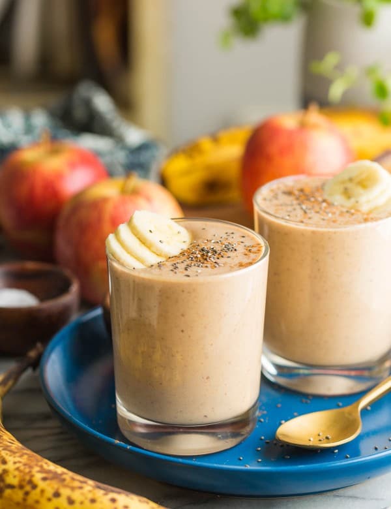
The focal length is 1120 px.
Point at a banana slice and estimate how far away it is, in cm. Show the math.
Position in the image: (159, 233)
Edges: (130, 218), (186, 247)
Size in the image = sqrt((186 - 130)^2 + (247 - 218)^2) = 63 px
Actual size ≈ 3.1 cm
Depth = focal length * actual size / size in the image = 1120 * 3.1 / 63 = 55.1 cm
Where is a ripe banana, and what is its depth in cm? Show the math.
Position in the image: (207, 168)
Edges: (172, 193), (253, 128)
Size in the image = sqrt((253 - 172)^2 + (193 - 128)^2) = 104 px
Actual size ≈ 8.4 cm
Depth = focal length * actual size / size in the image = 1120 * 8.4 / 104 = 90.5 cm
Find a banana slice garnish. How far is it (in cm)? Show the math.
Position in the image: (146, 240)
Edges: (106, 246), (189, 233)
Size in the image = sqrt((189 - 106)^2 + (246 - 233)^2) = 84 px
Actual size ≈ 4.1 cm
Depth = focal length * actual size / size in the image = 1120 * 4.1 / 84 = 54.7 cm
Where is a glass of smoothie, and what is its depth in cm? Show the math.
Position in the image: (188, 337)
Edges: (180, 453), (198, 220)
Size in the image = sqrt((198 - 180)^2 + (453 - 220)^2) = 234 px
Actual size ≈ 11.2 cm
Depth = focal length * actual size / size in the image = 1120 * 11.2 / 234 = 53.6 cm
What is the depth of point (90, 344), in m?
0.655
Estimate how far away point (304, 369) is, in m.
0.610
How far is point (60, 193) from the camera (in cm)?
79.9
